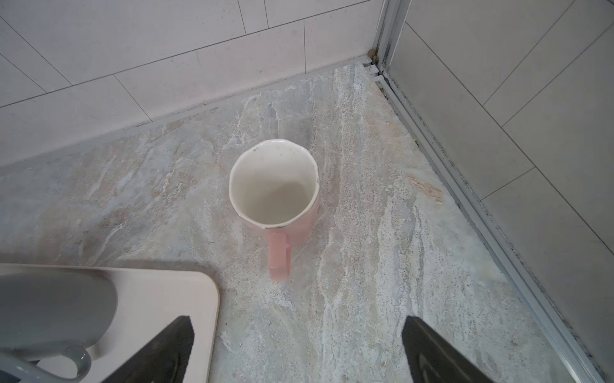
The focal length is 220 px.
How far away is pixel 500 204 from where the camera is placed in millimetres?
308

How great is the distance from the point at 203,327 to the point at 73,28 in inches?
15.31

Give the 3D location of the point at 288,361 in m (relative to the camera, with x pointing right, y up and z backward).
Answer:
(-0.007, -0.160, -0.238)

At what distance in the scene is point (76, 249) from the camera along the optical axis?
302 mm

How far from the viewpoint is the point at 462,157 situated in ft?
1.13

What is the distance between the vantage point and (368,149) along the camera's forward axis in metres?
0.33

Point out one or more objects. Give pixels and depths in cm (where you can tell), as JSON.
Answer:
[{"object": "pink mug", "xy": [274, 192]}, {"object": "tray", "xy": [199, 291], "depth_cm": 26.7}]

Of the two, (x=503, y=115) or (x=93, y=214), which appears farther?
(x=93, y=214)

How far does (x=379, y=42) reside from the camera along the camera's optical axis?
41.1 centimetres

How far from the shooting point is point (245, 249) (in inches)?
11.31

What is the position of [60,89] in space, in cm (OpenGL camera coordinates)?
(-35.2, 16.7, -32.4)

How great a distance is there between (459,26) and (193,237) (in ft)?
1.48

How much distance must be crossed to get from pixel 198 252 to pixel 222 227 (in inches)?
1.69

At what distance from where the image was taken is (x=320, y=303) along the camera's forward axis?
0.26 metres

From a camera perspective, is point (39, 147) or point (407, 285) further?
point (39, 147)

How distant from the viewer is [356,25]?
0.39 m

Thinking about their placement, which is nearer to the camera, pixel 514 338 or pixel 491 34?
pixel 514 338

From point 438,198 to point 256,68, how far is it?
36.5 cm
